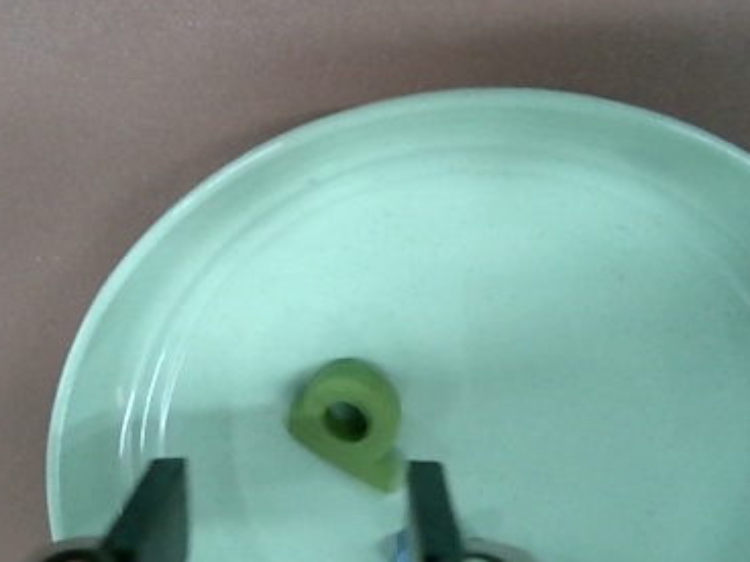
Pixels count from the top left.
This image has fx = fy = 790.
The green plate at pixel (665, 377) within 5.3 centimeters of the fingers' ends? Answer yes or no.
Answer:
no
